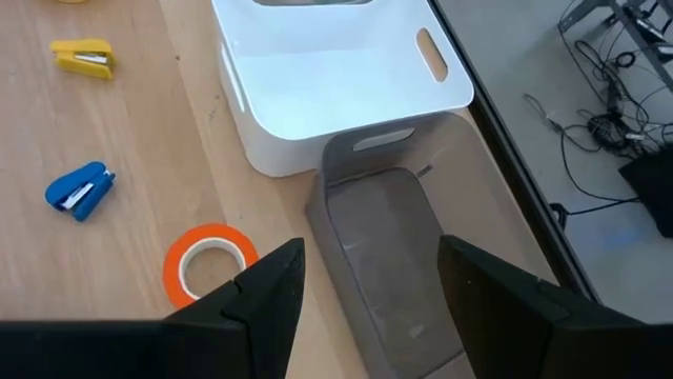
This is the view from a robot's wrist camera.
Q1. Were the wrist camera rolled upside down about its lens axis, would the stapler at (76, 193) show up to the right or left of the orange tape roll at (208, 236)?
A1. right

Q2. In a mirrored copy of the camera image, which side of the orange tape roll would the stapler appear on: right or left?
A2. right

